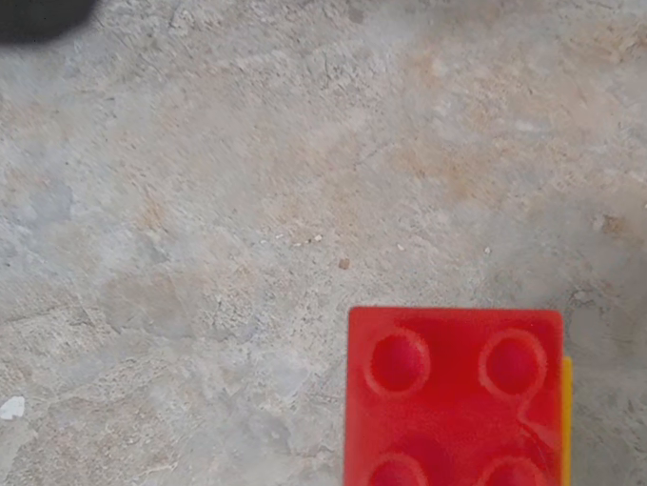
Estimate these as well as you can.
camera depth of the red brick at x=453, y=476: 8.3 centimetres
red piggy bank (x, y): no red piggy bank in view
